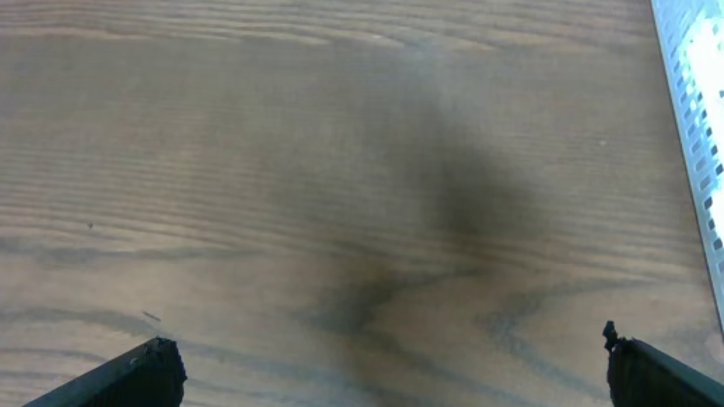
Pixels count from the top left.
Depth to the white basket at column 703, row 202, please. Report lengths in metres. I'd estimate 0.275 metres.
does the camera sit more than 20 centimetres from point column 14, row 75 Yes
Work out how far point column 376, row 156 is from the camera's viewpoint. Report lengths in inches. Close to 13.0 inches.
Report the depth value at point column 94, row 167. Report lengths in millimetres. Close to 355 millimetres.
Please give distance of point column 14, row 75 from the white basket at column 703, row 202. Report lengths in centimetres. Best guess: 54.1 centimetres.
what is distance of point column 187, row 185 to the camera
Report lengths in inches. 13.3 inches or so.
